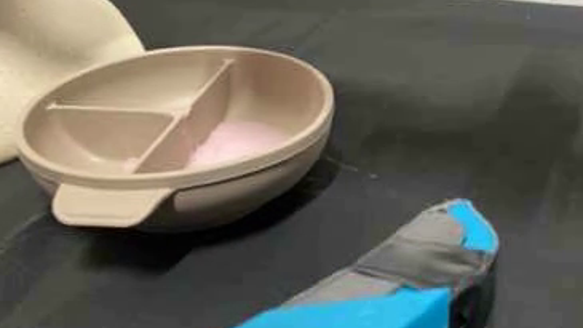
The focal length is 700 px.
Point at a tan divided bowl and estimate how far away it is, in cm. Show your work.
Location: (109, 140)
Edge pixels: (19, 137), (326, 137)
Span in pixels = 326 - 19 = 307 px
Real span: about 16.5 cm
Depth = focal length * real span / span in pixels = 700 * 16.5 / 307 = 37.6 cm
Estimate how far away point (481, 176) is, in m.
0.40
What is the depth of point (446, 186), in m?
0.39
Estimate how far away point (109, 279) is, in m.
0.34
